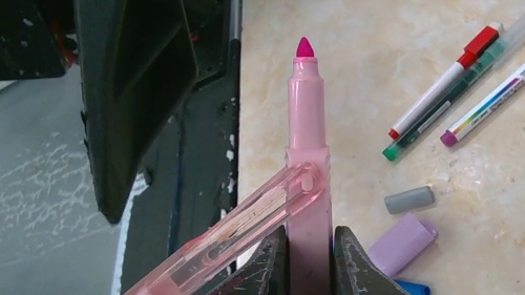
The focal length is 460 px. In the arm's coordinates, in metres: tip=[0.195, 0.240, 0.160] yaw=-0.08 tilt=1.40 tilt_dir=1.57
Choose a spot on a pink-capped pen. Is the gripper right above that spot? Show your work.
Pink-capped pen: pixel (309, 226)
Going straight down, the gripper lands at: (314, 236)
Error right in the image ≈ 0.010 m
Error up in the image ≈ -0.007 m (measured in the arm's xy plane; from this camera angle, the point appears above the landing spot)
Image right, in the arm's axes = (cos(yaw), sin(yaw)) = (cos(-0.08), sin(-0.08)) = (0.997, -0.080)
Image up, in the arm's axes = (-sin(yaw), cos(yaw)) = (0.080, 0.997)
Move = error right × image right + error up × image up = 0.010 × (0.997, -0.080) + (-0.007) × (0.080, 0.997) = (0.009, -0.008) m
New position = tip + move = (0.195, 0.240) + (0.009, -0.008) = (0.204, 0.232) m
Distance to move = √(0.009² + (-0.008)²) = 0.012 m
Lined up (within 0.02 m)? 0.012 < 0.02, so yes
